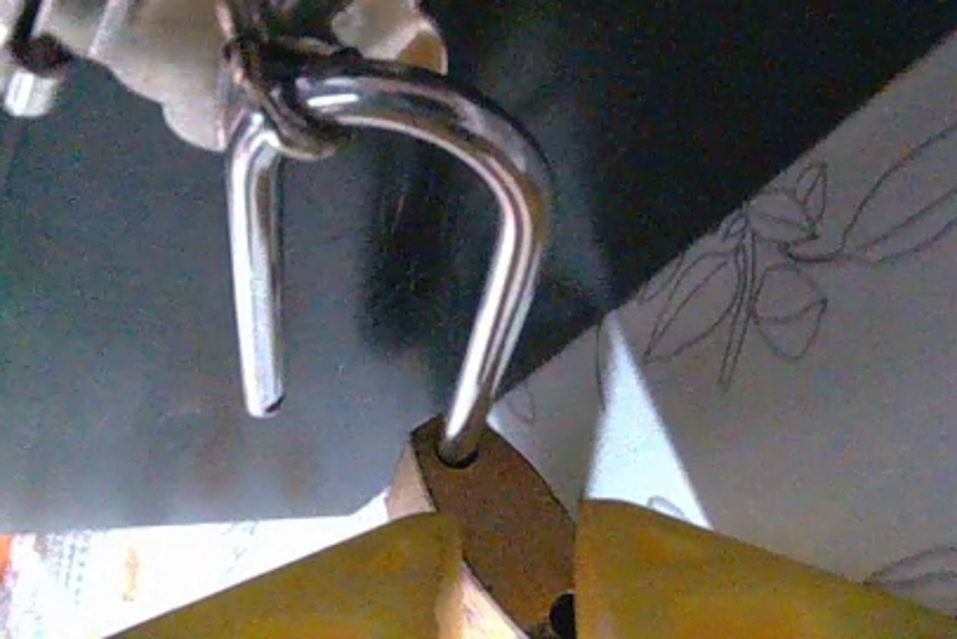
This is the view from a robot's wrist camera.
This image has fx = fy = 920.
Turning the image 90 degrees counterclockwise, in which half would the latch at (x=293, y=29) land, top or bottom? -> bottom
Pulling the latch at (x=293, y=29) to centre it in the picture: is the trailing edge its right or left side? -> left
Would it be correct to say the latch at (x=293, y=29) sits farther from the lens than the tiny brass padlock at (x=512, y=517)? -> no
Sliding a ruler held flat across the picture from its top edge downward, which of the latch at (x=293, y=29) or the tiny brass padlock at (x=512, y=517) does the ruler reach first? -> the latch
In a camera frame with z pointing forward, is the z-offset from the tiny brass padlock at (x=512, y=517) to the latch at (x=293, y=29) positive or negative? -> negative
